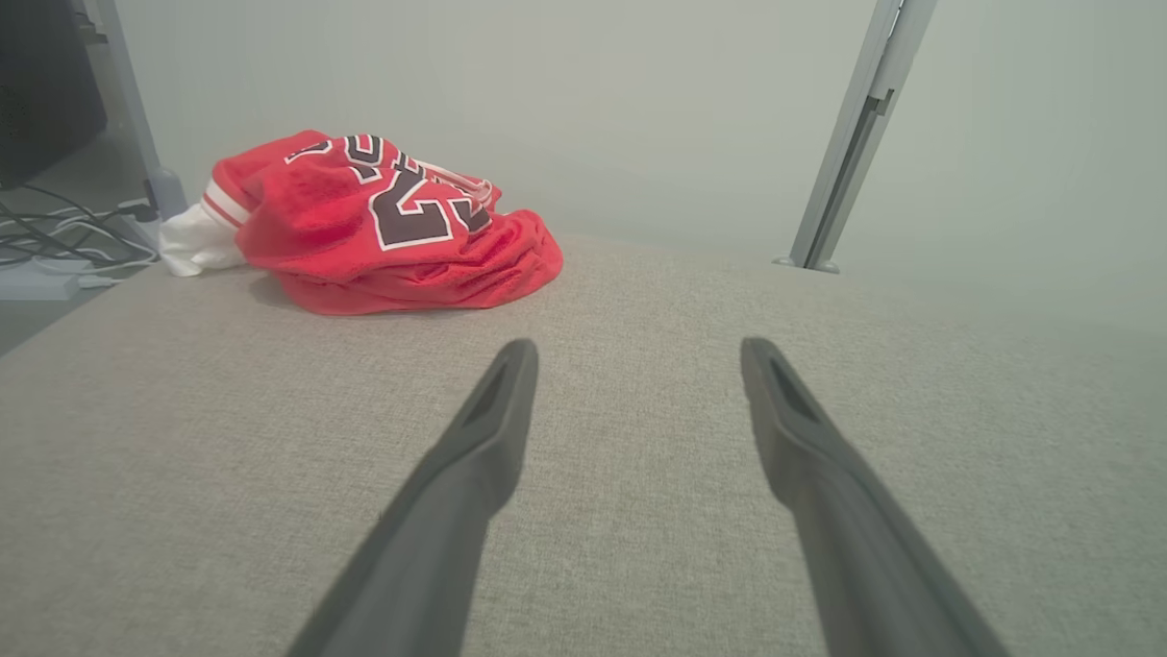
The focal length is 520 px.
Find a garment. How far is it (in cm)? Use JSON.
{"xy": [377, 230], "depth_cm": 29.3}
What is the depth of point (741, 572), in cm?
21.0
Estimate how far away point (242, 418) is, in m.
0.236
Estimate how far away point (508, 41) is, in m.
0.645
